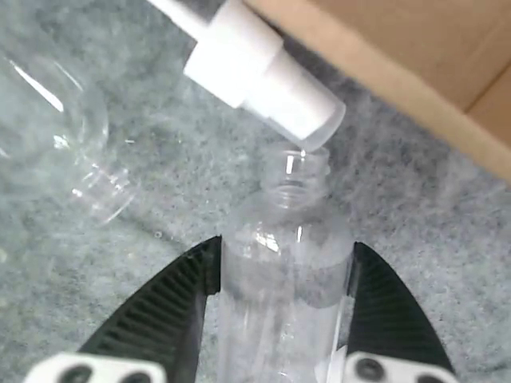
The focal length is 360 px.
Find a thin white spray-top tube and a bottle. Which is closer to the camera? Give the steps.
Thin white spray-top tube: pixel (240, 60), depth ≈ 8.9 cm
Bottle: pixel (288, 245), depth ≈ 11.5 cm
Compare the depths: 8.9 < 11.5
Answer: thin white spray-top tube
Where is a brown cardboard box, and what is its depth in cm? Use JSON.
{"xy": [433, 57], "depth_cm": 10.3}
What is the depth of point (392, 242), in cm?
13.3
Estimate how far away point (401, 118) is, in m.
0.11
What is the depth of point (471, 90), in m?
0.11
